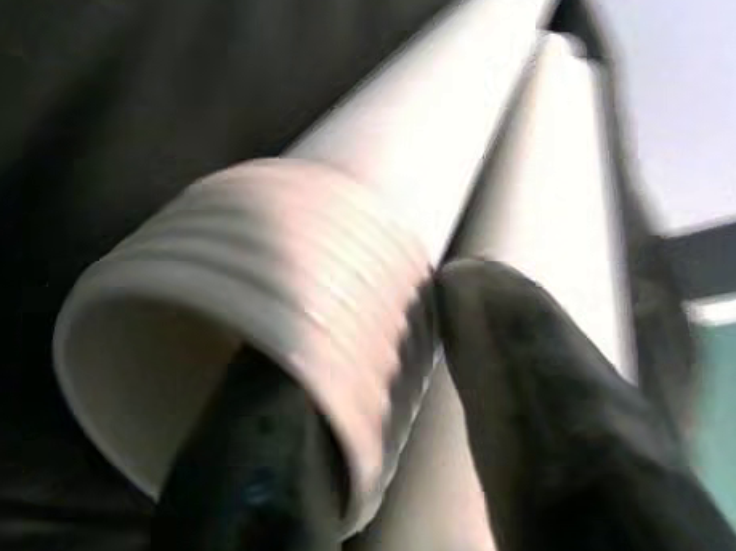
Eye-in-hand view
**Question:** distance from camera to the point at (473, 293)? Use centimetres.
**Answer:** 8.3 cm

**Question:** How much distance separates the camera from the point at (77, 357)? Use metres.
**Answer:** 0.076 m

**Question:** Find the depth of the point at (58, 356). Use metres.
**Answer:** 0.075 m

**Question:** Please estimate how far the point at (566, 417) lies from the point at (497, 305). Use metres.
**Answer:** 0.019 m

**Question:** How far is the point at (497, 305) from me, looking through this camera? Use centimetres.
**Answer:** 8.0 cm

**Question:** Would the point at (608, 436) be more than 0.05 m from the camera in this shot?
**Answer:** yes

